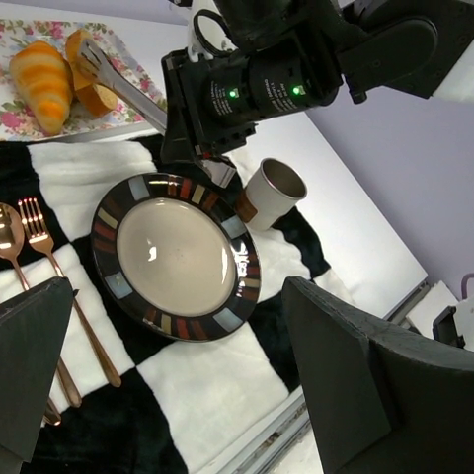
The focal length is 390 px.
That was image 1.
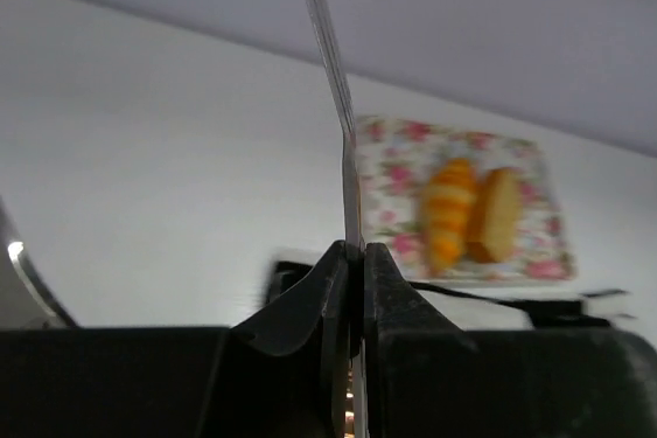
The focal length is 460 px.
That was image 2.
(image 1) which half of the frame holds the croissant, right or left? left
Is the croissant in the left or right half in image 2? right
